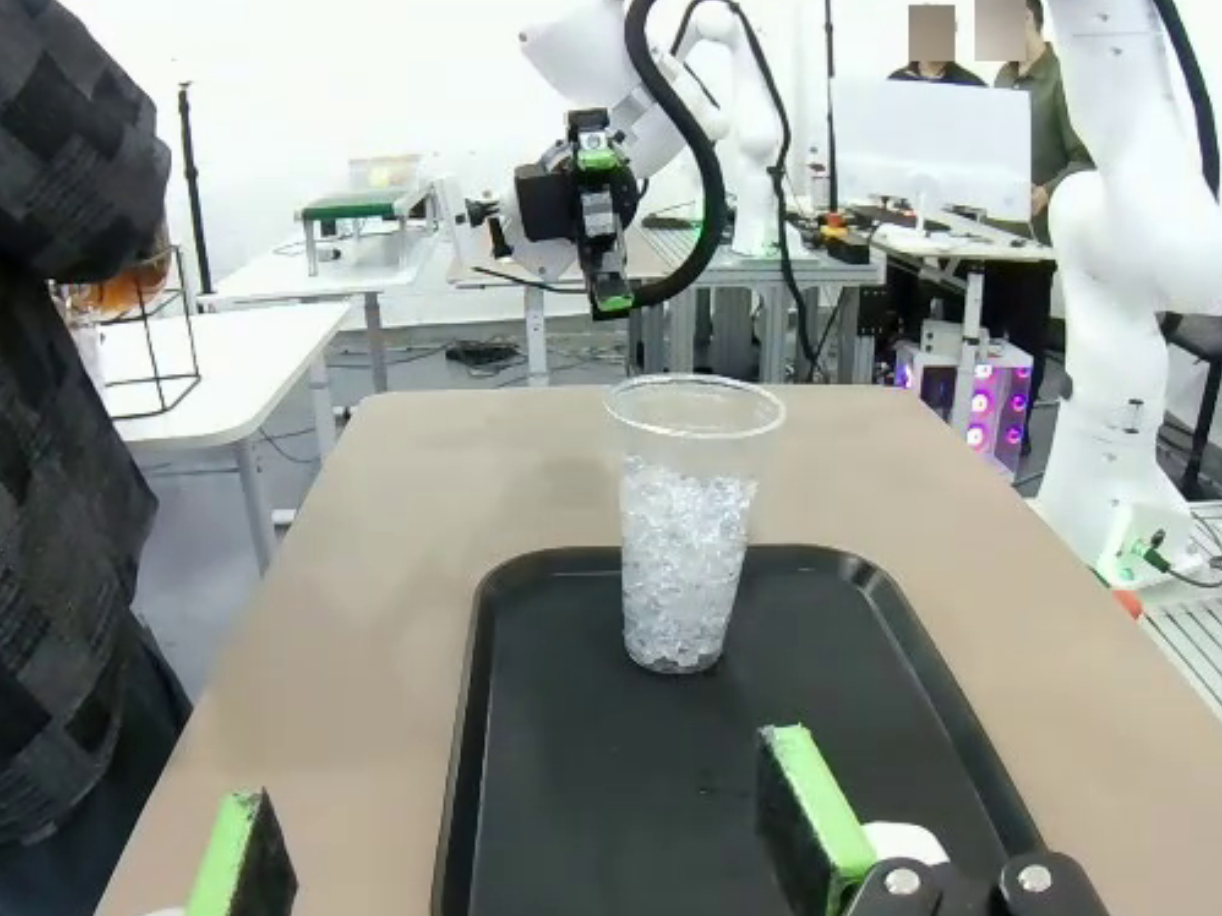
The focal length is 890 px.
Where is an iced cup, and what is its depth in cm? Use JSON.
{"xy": [699, 437], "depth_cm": 39.3}
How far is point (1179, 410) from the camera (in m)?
2.501
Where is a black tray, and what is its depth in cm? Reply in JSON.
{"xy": [608, 895], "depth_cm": 34.3}
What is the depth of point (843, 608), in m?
0.519
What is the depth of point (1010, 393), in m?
2.401
